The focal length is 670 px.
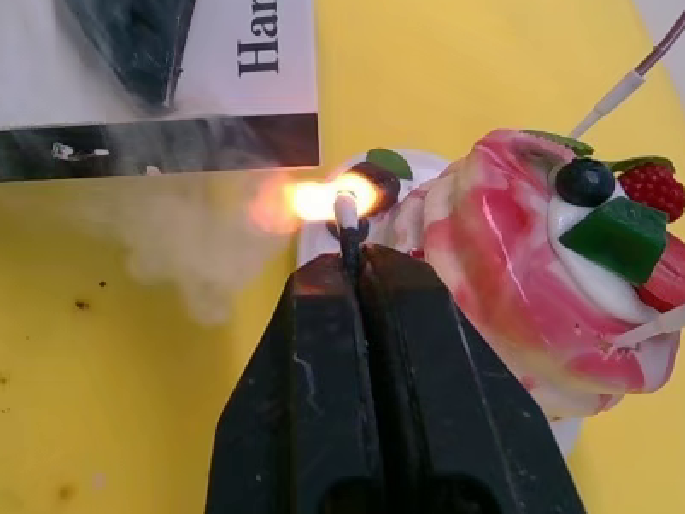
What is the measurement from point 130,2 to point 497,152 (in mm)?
117

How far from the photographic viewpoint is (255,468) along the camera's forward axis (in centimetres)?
6.4

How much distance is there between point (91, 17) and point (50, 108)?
19mm

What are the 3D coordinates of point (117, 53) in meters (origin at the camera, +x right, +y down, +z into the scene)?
(-0.043, -0.039, 0.123)

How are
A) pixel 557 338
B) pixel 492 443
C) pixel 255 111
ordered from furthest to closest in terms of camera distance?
pixel 557 338 → pixel 255 111 → pixel 492 443

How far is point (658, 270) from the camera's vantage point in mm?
182

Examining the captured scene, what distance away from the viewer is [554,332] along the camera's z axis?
17.7 centimetres

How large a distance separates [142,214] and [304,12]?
0.091 metres

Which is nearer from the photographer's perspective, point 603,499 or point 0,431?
point 0,431

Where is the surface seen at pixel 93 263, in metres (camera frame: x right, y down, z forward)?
(-0.069, 0.002, 0.181)

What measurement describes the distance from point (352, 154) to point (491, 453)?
20.1 centimetres

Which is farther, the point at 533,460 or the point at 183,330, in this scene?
the point at 183,330

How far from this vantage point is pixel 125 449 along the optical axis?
168 millimetres

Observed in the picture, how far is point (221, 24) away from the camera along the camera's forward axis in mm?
128

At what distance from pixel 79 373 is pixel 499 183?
0.407 ft

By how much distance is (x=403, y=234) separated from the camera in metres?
0.210

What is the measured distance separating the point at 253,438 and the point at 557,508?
2.8 centimetres

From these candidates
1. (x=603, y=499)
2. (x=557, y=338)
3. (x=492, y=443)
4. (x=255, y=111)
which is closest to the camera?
(x=492, y=443)

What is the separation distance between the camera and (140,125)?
12.5cm

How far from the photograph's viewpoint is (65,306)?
17.2 centimetres

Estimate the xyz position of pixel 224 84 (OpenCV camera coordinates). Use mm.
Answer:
(-23, -34, 127)

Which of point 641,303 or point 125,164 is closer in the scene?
point 125,164

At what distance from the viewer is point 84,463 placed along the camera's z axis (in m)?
0.161
